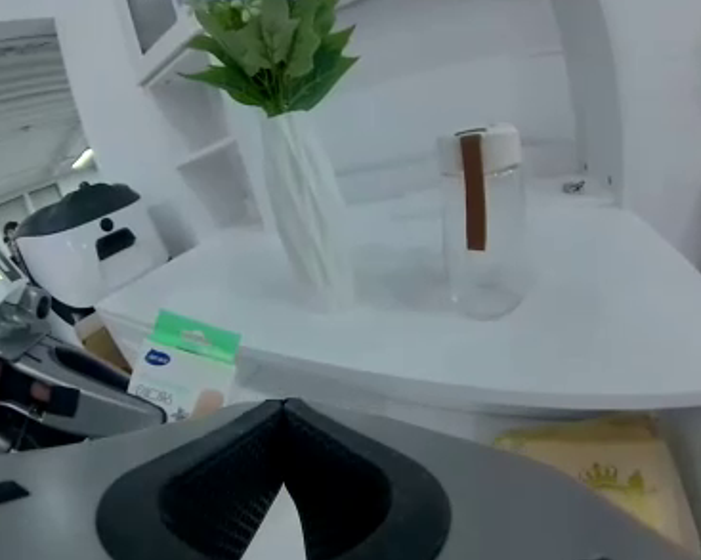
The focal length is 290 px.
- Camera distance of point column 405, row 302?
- About 31.0 cm.
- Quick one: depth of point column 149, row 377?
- About 16.1 cm.
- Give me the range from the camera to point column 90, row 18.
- About 68.7 cm.
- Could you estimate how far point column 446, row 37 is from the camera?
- About 51.9 cm.
